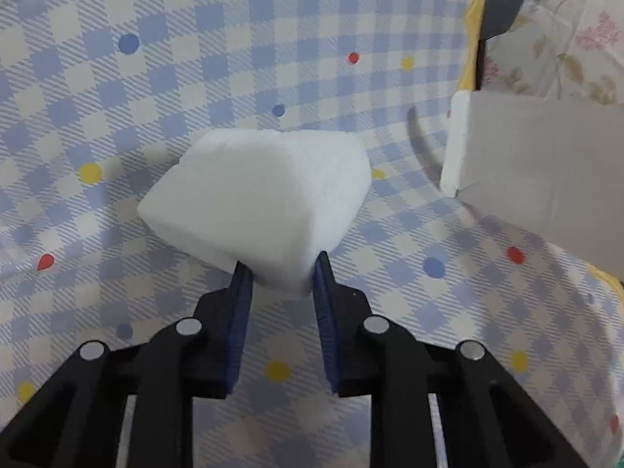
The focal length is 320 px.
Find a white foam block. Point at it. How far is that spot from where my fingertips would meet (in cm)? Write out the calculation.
Where the fingertips would meet: pixel (279, 273), depth ≈ 13.1 cm
White foam block: pixel (260, 199), depth ≈ 12.6 cm
Ahead = object depth - fingertip depth = 12.6 - 13.1 = -0.5 cm
Right of the fingertips ≈ -0.8 cm
Down from the fingertips ≈ -3.1 cm
Distance = √(ahead² + right² + down²) = √((-0.5)² + (-0.8)² + (-3.1)²) = 3.2 cm
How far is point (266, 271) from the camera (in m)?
0.111
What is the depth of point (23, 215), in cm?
15.0
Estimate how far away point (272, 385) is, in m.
0.112
